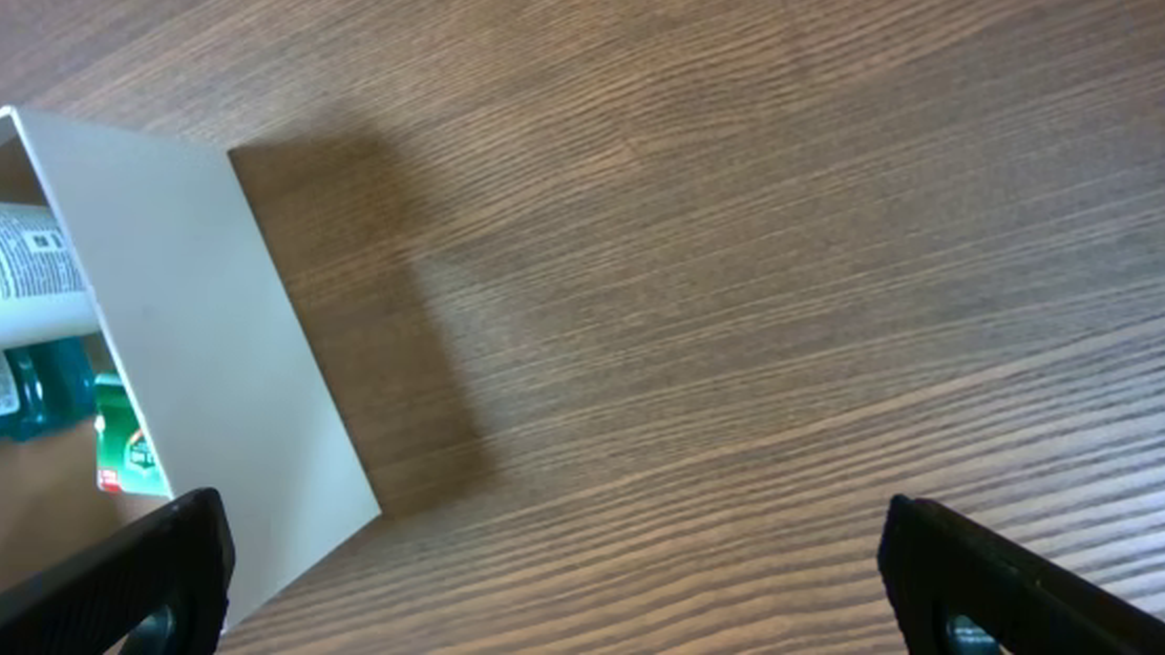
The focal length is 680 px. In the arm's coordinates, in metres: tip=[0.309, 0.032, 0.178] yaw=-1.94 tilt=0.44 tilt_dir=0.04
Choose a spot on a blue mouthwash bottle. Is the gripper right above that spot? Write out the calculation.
Blue mouthwash bottle: pixel (17, 393)
Where the gripper would land: (660, 349)
Offset right in the image: about -0.278 m
Offset up in the image: about -0.024 m
Image right, in the arm's axes = (cos(yaw), sin(yaw)) = (cos(-1.94), sin(-1.94)) = (-0.361, -0.933)
Image up, in the arm's axes = (-sin(yaw), cos(yaw)) = (0.933, -0.361)
Move = offset right * image right + offset up * image up = -0.278 * (-0.361, -0.933) + (-0.024) * (0.933, -0.361) = (0.078, 0.268) m
New position = tip + move = (0.309, 0.032) + (0.078, 0.268) = (0.387, 0.300) m
Distance to move = sqrt(0.078^2 + 0.268^2) = 0.279 m
Lined up (within 0.02 m)? 0.279 >= 0.02, so no
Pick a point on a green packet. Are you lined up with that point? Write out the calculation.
Green packet: pixel (129, 473)
Where the gripper would land: (660, 349)
Offset right in the image: about -0.234 m
Offset up in the image: about -0.060 m
Image right, in the arm's axes = (cos(yaw), sin(yaw)) = (cos(-1.94), sin(-1.94)) = (-0.361, -0.933)
Image up, in the arm's axes = (-sin(yaw), cos(yaw)) = (0.933, -0.361)
Move = offset right * image right + offset up * image up = -0.234 * (-0.361, -0.933) + (-0.060) * (0.933, -0.361) = (0.028, 0.240) m
New position = tip + move = (0.309, 0.032) + (0.028, 0.240) = (0.337, 0.272) m
Distance to move = sqrt(0.028^2 + 0.240^2) = 0.242 m
Lined up (within 0.02 m)? 0.242 >= 0.02, so no
